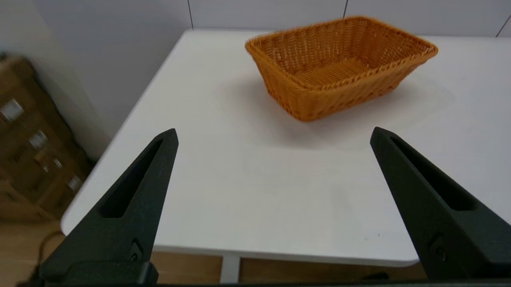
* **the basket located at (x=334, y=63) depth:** 563 mm
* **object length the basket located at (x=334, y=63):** 287 mm
